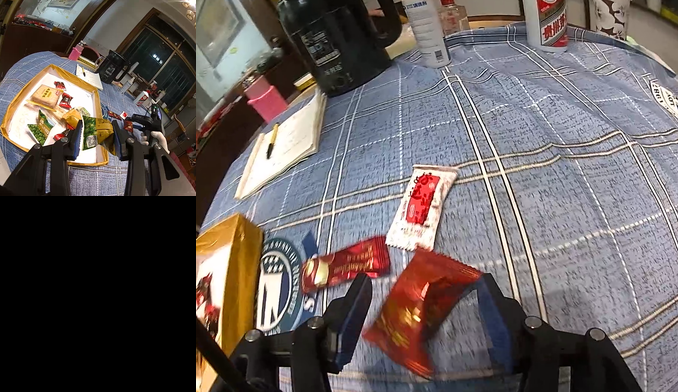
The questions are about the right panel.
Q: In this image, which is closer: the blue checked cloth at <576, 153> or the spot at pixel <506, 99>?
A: blue checked cloth at <576, 153>
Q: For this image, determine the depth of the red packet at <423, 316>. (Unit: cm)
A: 10.8
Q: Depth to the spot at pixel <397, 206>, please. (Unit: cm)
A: 18.2
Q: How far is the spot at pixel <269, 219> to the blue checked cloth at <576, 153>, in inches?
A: 13.0
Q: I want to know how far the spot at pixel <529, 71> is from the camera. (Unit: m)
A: 0.261
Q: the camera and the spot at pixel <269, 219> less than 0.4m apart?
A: Yes.
